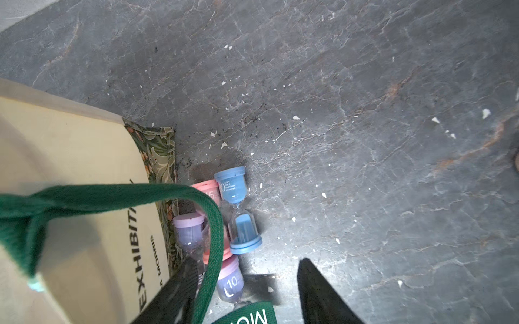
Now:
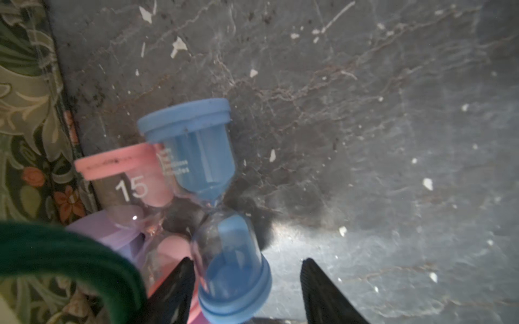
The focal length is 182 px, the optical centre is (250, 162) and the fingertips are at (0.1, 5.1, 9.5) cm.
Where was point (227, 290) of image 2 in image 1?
[243, 239]
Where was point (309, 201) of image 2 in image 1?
[278, 205]
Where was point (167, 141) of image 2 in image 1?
[222, 178]
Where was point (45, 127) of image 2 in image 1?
[163, 176]
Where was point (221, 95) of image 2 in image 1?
[239, 162]
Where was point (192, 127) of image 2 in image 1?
[232, 176]
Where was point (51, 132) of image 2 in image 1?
[165, 178]
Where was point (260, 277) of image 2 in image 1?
[256, 236]
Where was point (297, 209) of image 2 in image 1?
[273, 210]
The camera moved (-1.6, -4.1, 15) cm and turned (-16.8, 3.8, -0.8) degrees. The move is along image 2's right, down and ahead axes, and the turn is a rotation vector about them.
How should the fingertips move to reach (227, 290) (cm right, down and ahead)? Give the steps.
In image 1: (243, 239)
Lens distortion: small
Corrected for the turn = (243, 239) rotated by (16.8, -3.8, 0.8) degrees = (231, 182)
Disparity in y = 182 − 290 = -108 px
Pixels from centre = 182 − 162 = 20 px
Depth = (focal length × move down − pixels from centre × move ahead) / disparity = (182 × (-4.1) − 20 × 15) / (-108) = (-746.2 − 300) / (-108) = -1046.2 / (-108) = 9.7 cm
Right of the camera ≈ -1.2 cm
Down from the camera ≈ 6.4 cm
From the fingertips = (right, down, depth) − fingertips = (-1.2, 6.4, 9.7) − (0.1, 5.1, 9.5) = (-1.3, 1.3, 0.2) cm
Between the fingers? maybe
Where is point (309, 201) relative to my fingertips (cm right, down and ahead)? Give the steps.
In image 1: (278, 205)
Lens distortion: small
Corrected for the turn = (278, 205) rotated by (16.8, -3.8, 0.8) degrees = (265, 151)
Disparity in y = 151 − 201 = -50 px
Pixels from centre = 151 − 162 = -11 px
Depth = (focal length × move down − pixels from centre × move ahead) / disparity = (182 × (-4.1) − (-11) × 15) / (-50) = (-746.2 − (-165)) / (-50) = -581.2 / (-50) = 11.6 cm
Right of the camera ≈ 3.7 cm
Down from the camera ≈ 2.3 cm
From the fingertips = (right, down, depth) − fingertips = (3.7, 2.3, 11.6) − (0.1, 5.1, 9.5) = (3.6, -2.8, 2.1) cm
Between the fingers? no
